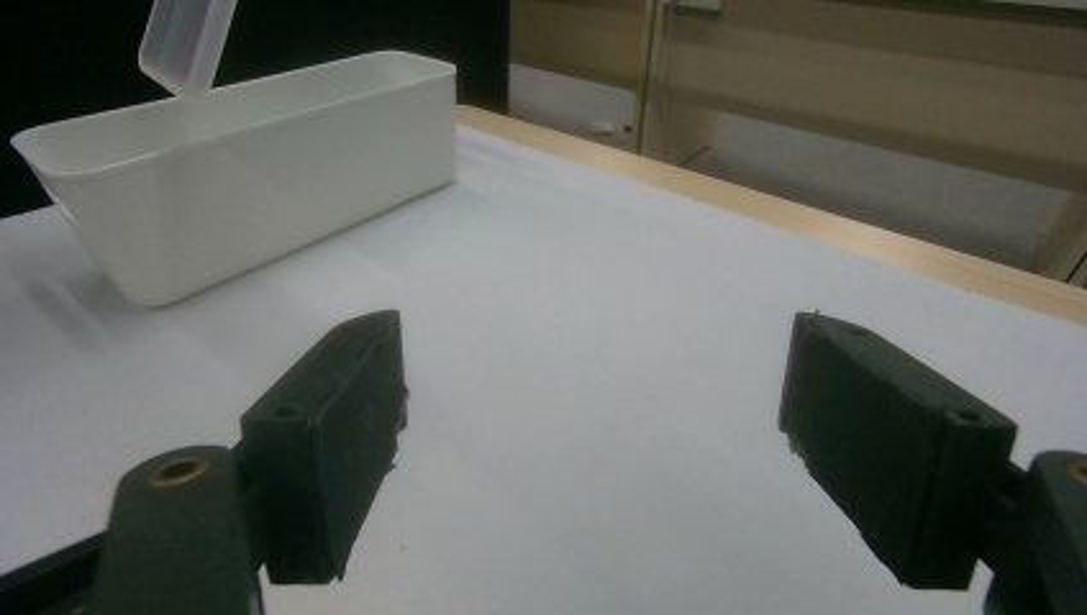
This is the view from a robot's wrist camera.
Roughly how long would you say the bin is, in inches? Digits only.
10.1
